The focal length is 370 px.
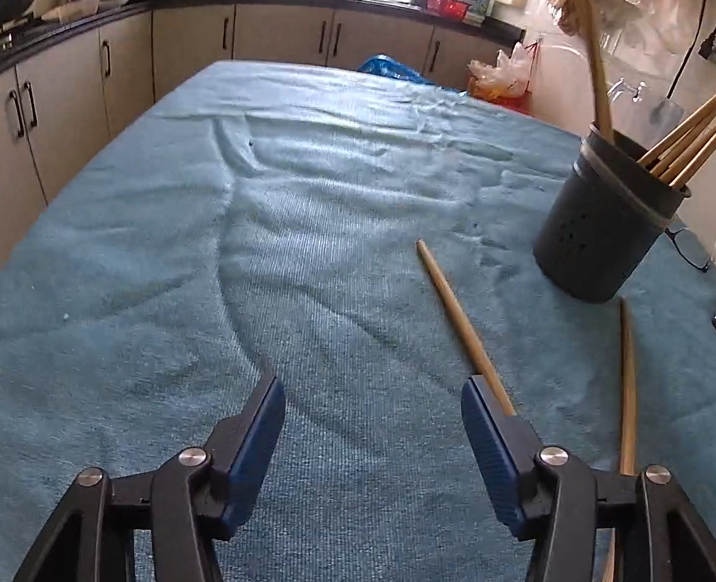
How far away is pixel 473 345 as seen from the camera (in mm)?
174

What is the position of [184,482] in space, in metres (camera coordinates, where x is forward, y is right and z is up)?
(0.066, -0.037, -0.040)

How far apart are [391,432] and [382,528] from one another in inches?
1.56

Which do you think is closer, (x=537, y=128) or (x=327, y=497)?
(x=327, y=497)

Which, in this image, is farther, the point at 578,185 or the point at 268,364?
the point at 578,185

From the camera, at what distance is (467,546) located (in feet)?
0.36

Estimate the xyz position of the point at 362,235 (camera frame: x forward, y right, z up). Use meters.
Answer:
(0.220, 0.003, 0.033)

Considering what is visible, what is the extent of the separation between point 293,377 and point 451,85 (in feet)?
4.71

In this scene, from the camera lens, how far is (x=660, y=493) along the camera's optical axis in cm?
5.0

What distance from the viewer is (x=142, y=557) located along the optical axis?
0.283ft

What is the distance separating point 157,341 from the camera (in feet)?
0.48

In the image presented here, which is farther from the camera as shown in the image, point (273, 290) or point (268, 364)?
point (273, 290)

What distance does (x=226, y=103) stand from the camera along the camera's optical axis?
1.086ft

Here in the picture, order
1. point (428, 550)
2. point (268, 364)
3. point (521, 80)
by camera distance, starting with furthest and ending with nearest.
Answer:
point (521, 80) > point (268, 364) > point (428, 550)

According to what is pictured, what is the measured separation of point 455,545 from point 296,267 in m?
0.15

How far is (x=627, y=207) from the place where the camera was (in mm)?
167

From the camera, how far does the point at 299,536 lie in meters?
0.11

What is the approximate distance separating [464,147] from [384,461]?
311 mm

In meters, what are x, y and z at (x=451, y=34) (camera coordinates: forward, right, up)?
(1.107, 0.335, 0.943)

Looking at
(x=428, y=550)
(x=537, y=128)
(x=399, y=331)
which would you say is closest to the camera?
(x=428, y=550)

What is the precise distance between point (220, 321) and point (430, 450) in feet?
0.35

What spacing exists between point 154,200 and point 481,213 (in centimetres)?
22.9

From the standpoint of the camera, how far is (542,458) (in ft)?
0.23
